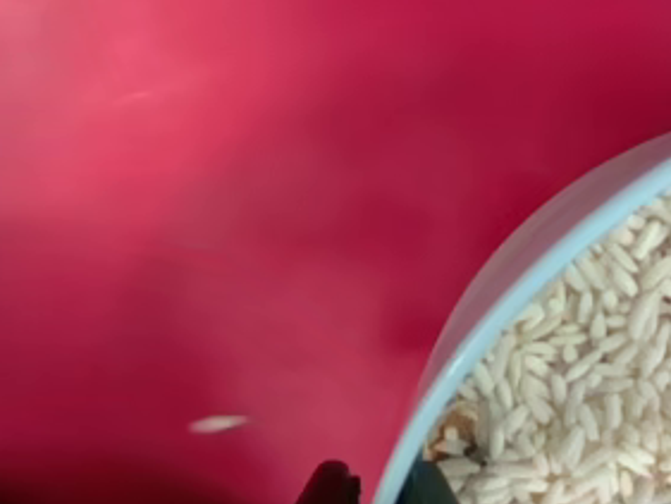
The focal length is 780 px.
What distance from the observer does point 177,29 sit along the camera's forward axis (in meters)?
0.105

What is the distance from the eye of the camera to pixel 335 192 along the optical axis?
0.109 metres

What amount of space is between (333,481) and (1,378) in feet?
0.222

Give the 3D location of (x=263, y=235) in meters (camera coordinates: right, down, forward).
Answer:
(-0.010, -0.003, 0.113)

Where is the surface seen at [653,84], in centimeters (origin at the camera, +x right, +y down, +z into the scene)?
(4.2, -2.2, 9.9)

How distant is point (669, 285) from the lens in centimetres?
10.3

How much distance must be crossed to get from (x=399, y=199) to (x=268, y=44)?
1.10 inches

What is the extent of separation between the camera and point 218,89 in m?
0.107

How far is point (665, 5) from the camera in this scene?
3.76 inches

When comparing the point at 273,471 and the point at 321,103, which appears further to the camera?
the point at 273,471

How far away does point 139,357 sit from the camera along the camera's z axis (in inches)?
4.83

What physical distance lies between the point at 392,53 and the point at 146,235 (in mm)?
45

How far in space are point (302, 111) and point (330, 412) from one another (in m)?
0.047

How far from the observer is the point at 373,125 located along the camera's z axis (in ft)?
0.346

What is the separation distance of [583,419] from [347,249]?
0.040 metres

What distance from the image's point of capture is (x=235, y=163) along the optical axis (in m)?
0.110

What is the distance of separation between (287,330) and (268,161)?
2.6 cm

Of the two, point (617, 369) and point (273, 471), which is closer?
point (617, 369)

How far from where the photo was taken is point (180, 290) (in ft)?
0.387

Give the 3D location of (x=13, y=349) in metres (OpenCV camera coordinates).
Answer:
(-0.051, 0.015, 0.125)
